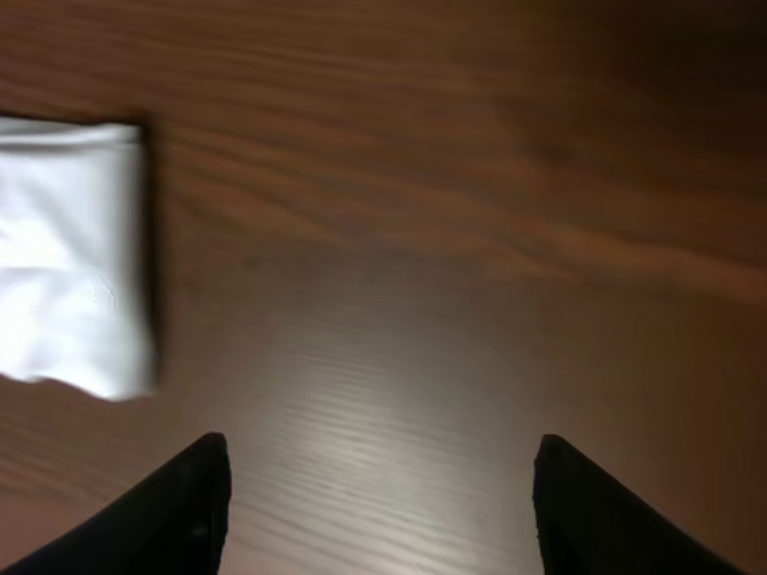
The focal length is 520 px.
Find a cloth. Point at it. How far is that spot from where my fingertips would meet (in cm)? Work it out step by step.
Where the fingertips would meet: at (380, 475), depth ≈ 9.5 cm
Cloth: at (8, 297), depth ≈ 29.8 cm
Forward = object depth - fingertip depth = 29.8 - 9.5 = 20.3 cm
Right of the fingertips ≈ -21.6 cm
Down from the fingertips ≈ -2.7 cm
Straight-line distance = √(forward² + right² + down²) = √(20.3² + (-21.6)² + (-2.7)²) = 29.8 cm
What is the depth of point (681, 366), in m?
0.228
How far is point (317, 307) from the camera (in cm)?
26.4
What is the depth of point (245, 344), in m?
0.275
